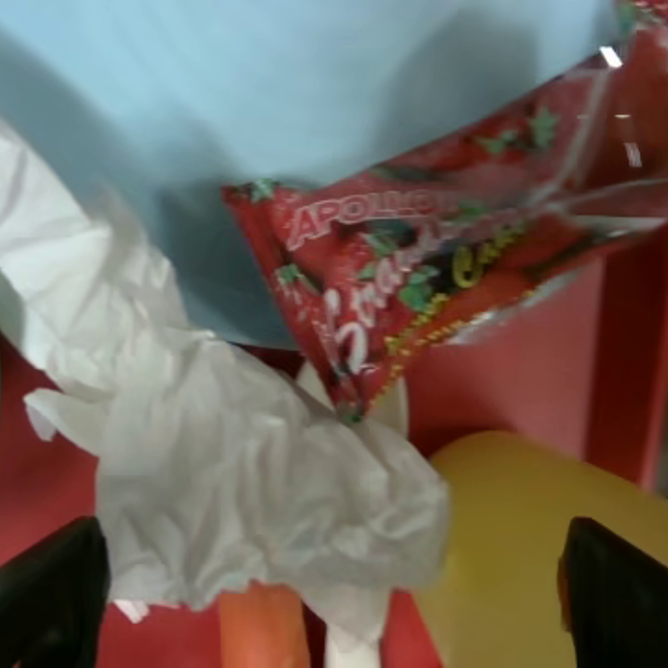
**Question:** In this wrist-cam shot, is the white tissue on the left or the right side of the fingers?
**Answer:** left

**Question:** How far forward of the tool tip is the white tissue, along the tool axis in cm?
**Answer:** roughly 1.0cm

